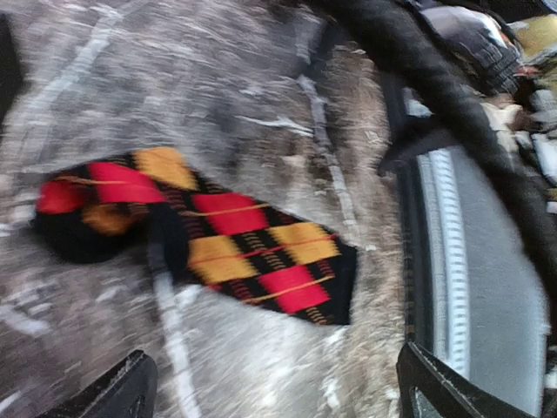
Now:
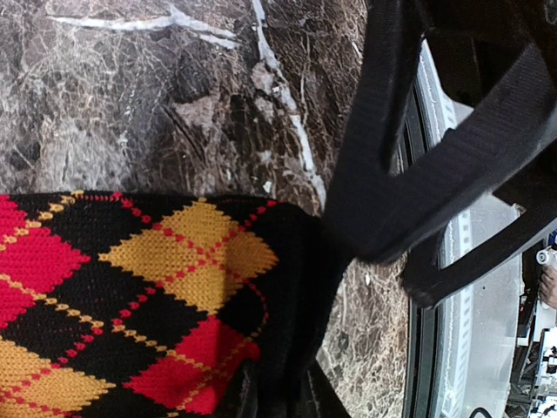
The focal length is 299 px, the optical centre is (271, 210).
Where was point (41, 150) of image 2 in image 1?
[239, 163]
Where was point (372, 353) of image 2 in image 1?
[374, 292]
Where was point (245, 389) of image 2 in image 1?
on the gripper
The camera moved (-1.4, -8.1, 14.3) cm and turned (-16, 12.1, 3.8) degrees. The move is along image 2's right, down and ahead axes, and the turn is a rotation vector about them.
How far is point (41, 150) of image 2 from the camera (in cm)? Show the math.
Match in image 1: (239, 163)
Lens distortion: too large to triangulate
Estimated depth ≈ 6.5 cm
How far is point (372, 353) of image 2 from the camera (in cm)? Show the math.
Match in image 1: (374, 292)
Lens distortion: too large to triangulate
Estimated depth ≈ 13.8 cm
